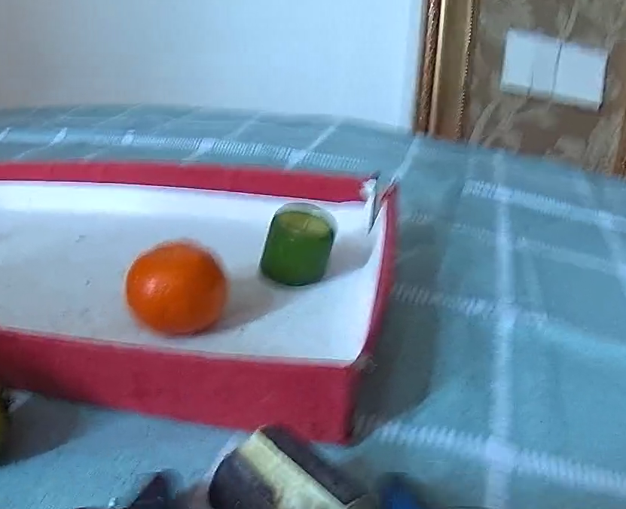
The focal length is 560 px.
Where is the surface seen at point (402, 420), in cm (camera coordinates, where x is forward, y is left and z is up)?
(19.7, -3.3, -6.0)

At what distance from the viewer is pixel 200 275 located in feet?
0.746

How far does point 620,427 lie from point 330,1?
80.6 cm

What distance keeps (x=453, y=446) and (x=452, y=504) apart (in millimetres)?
28

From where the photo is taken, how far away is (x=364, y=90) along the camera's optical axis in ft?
2.963

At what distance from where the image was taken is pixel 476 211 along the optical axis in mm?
408

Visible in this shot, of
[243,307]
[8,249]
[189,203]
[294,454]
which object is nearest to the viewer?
[294,454]

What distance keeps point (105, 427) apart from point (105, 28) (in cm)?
85.6

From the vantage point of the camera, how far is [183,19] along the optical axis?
0.855m

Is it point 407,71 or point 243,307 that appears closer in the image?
point 243,307

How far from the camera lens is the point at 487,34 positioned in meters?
0.775

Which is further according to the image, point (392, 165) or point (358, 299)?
point (392, 165)

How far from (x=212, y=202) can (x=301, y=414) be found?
7.87 inches

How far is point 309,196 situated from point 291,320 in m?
0.111

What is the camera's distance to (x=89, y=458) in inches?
6.62

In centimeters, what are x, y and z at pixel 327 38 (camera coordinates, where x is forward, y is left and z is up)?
(86.9, -2.6, 35.2)

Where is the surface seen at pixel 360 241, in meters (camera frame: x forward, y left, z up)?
(0.328, -0.027, 0.008)

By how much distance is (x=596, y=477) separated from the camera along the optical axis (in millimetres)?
174

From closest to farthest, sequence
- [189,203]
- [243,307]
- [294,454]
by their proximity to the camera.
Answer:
[294,454], [243,307], [189,203]

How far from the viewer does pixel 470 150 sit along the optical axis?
0.580 metres

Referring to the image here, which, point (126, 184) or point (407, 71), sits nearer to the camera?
point (126, 184)

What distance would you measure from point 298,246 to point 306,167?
0.214 meters

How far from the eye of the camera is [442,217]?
38.8 centimetres
